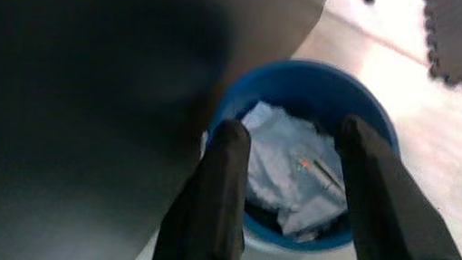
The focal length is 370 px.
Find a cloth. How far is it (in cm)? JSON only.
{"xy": [286, 187], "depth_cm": 60.6}
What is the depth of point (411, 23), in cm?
96.2
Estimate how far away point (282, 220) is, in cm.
59.4
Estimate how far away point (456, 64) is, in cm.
90.2
